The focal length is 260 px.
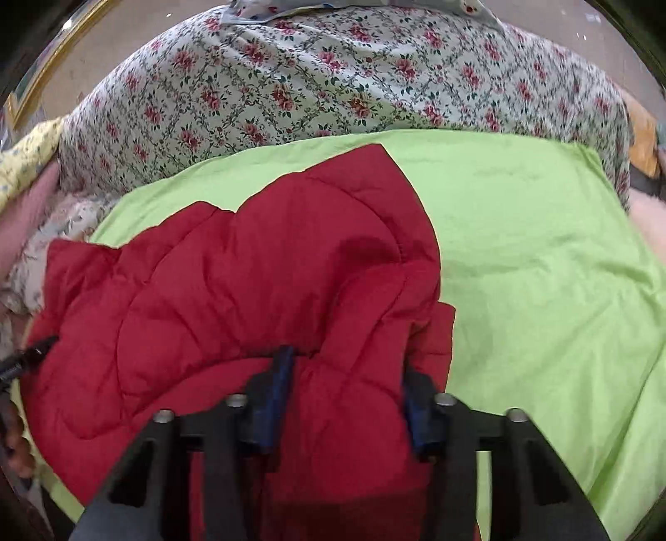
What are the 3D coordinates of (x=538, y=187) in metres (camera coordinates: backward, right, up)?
(-0.298, 0.328, 0.158)

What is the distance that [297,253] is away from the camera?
12.0 centimetres

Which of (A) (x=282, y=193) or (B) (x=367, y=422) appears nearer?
(B) (x=367, y=422)

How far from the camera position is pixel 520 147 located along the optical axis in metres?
0.36

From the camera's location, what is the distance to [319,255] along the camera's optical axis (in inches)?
4.64

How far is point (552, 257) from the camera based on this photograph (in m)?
0.21

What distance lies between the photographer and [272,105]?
38.3 cm

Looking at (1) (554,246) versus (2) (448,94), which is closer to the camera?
(1) (554,246)

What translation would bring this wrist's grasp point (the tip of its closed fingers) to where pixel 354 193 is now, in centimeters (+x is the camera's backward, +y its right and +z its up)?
(-0.3, 0.8, 8.6)

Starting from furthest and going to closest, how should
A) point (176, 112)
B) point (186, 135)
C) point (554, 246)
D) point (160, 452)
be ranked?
point (186, 135) > point (176, 112) > point (554, 246) > point (160, 452)

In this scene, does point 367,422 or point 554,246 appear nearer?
point 367,422

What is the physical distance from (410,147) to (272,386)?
17.19 inches

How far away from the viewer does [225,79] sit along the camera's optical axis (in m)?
0.33

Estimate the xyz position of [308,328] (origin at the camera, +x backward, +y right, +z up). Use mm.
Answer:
(-116, -13, -20)

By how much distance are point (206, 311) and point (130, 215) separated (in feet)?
1.67

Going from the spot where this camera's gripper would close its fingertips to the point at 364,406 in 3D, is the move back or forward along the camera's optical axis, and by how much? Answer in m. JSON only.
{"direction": "back", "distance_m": 0.044}

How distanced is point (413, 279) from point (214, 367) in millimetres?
105

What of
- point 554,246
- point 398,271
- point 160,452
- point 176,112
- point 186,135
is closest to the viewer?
point 160,452

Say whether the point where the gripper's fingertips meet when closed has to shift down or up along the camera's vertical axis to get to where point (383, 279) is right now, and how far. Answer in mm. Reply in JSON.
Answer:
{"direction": "up", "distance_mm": 39}

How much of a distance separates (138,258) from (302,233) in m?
0.11

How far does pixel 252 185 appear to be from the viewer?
389 millimetres

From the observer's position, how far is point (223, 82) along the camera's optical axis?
330 mm

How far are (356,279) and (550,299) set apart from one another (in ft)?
0.68

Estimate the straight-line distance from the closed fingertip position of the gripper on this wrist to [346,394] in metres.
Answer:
0.04

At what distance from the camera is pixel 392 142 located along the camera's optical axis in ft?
1.32

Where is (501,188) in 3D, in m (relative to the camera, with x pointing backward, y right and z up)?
(-0.303, 0.244, 0.144)

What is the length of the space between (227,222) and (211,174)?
0.38 metres
